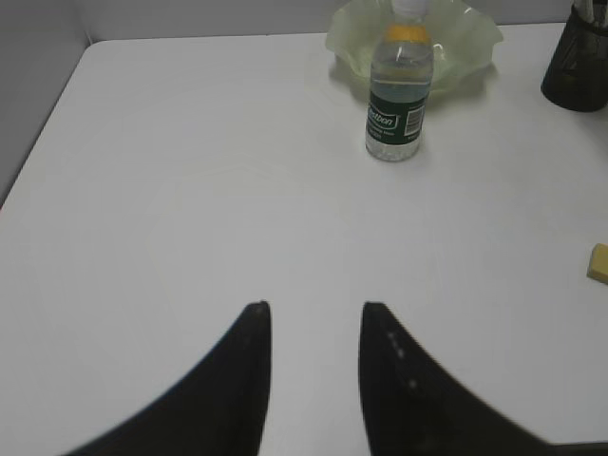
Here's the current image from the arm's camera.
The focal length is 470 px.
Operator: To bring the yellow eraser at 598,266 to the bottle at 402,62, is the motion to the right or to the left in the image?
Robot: Left
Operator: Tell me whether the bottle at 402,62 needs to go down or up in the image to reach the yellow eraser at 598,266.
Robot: Down
